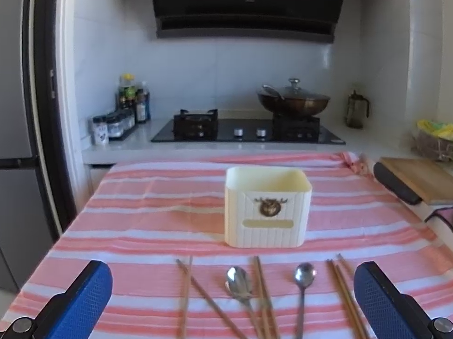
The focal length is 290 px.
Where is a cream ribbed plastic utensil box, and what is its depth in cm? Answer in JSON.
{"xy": [266, 200], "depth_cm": 49.9}
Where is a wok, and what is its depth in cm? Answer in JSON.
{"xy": [292, 101], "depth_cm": 106.0}
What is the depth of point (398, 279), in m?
0.44
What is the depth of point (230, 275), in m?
0.44
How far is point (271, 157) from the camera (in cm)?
92.4
